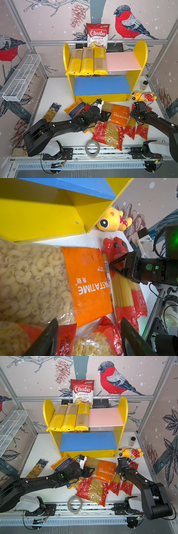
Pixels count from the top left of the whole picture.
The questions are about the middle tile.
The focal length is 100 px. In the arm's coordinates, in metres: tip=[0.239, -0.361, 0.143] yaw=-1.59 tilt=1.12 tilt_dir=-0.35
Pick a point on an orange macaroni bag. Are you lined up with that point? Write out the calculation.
Orange macaroni bag: at (85, 278)
Going straight down, the gripper lands at: (55, 326)
Error right in the picture ≈ 0.056 m
Error up in the picture ≈ 0.091 m
Picture right, in the arm's axes = (cos(yaw), sin(yaw)) = (cos(-1.59), sin(-1.59)) = (-0.019, -1.000)
Picture up, in the arm's axes = (-sin(yaw), cos(yaw)) = (1.000, -0.019)
Move = error right × picture right + error up × picture up = 0.056 × (-0.019, -1.000) + 0.091 × (1.000, -0.019) = (0.090, -0.058) m
Target = tip + move = (0.239, -0.361) + (0.090, -0.058) = (0.329, -0.419) m
Length of the move = √(0.090² + (-0.058)²) = 0.107 m
Lined up (within 0.02 m)? 0.107 ≥ 0.02, so no
